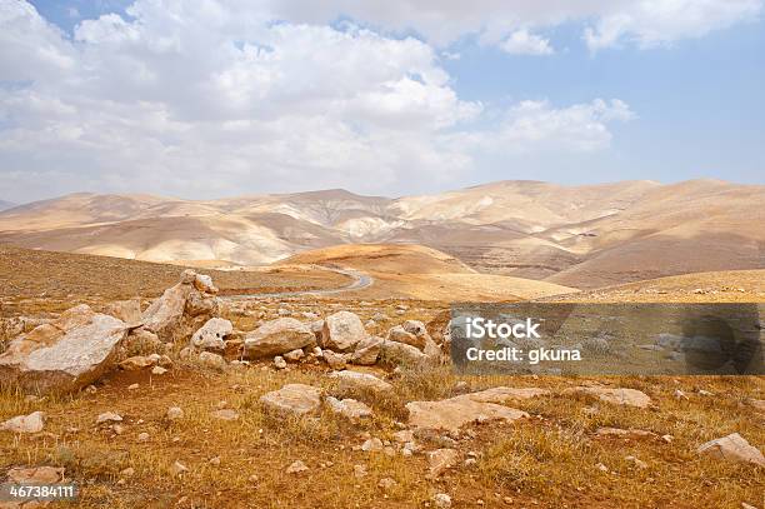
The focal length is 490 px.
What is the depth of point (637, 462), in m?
6.316
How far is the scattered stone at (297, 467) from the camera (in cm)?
575.8
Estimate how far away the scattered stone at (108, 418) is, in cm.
678.1
